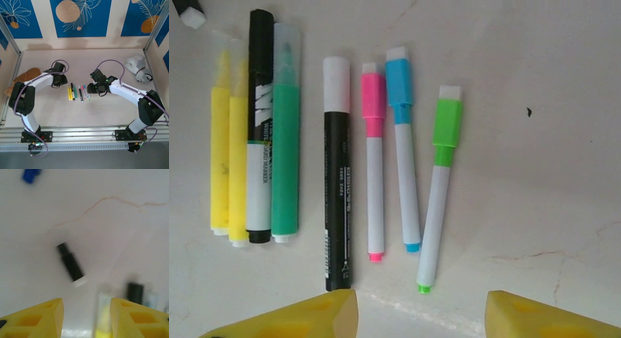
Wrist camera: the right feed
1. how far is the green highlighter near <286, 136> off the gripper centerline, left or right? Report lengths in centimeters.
left 8.3 centimeters
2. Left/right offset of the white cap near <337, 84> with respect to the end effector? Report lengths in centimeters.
left 4.8 centimeters
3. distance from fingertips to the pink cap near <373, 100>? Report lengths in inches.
roughly 4.7 inches
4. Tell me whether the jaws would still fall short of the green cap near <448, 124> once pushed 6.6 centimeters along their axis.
yes
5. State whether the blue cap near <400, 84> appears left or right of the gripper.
left
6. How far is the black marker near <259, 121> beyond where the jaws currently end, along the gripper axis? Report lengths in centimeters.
roughly 12.4 centimeters
